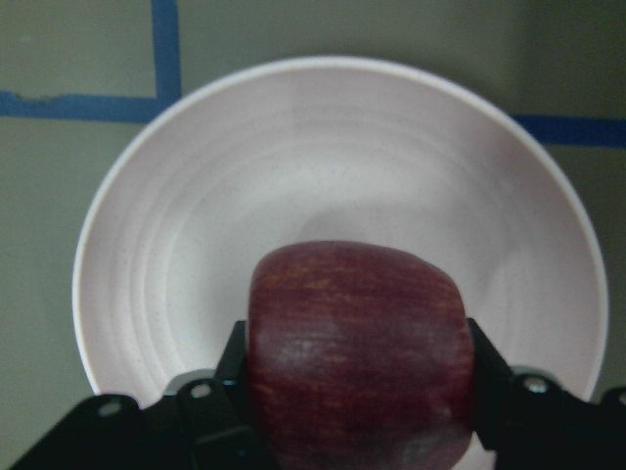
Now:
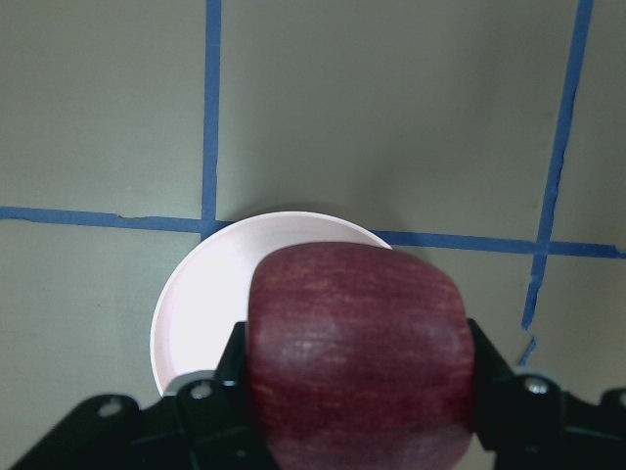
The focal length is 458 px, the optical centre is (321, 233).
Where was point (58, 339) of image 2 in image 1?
out of view
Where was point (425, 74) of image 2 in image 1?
out of view
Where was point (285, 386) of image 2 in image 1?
moved
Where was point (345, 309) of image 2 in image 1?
moved
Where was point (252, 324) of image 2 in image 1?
on the gripper
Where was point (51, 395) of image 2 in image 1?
out of view
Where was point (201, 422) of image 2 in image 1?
on the gripper
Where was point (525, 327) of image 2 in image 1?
out of view
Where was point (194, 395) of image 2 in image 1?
on the gripper
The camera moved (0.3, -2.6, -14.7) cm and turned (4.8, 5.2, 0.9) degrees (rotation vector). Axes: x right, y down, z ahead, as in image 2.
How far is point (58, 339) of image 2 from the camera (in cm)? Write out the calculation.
In image 1: out of view, so can't triangulate
Depth by eye ≈ 33.9 cm
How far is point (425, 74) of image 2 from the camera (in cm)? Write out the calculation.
In image 1: out of view, so can't triangulate
Depth by eye ≈ 30.6 cm
